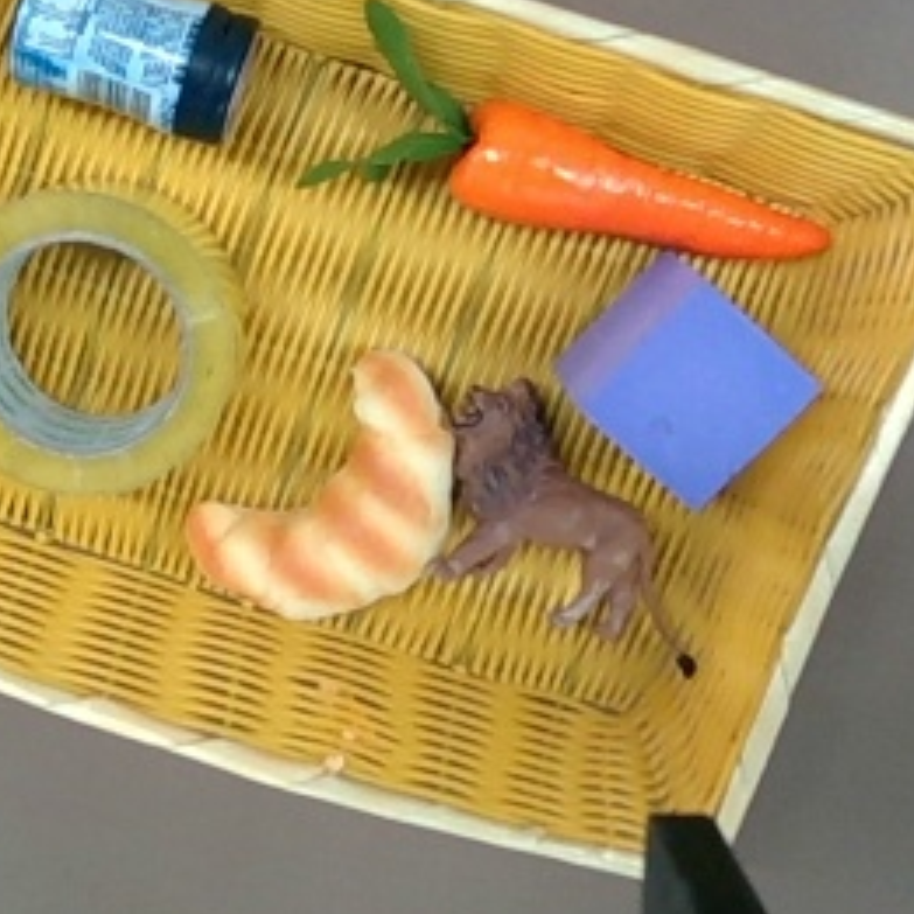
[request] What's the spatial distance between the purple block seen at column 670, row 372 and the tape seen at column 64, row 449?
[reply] ~217 mm
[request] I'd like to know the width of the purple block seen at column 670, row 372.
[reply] ~74 mm
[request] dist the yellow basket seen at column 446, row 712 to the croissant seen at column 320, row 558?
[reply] ~85 mm
